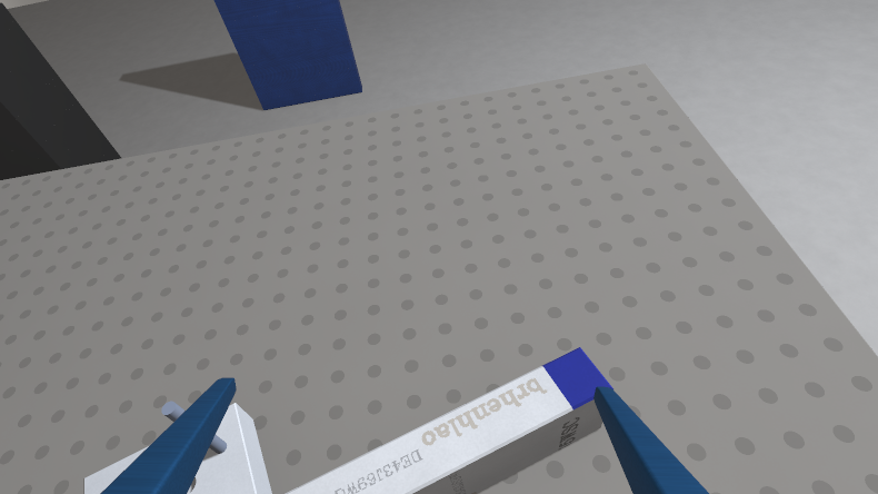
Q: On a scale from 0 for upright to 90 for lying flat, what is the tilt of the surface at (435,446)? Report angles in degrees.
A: 90 degrees
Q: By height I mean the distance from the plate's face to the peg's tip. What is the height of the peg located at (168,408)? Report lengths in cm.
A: 3.6 cm
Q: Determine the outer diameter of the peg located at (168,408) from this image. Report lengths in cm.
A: 0.5 cm
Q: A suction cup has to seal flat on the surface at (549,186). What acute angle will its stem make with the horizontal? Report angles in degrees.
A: 90 degrees
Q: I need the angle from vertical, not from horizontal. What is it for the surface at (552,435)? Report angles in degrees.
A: 0 degrees
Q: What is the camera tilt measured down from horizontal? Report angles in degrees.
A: 47 degrees
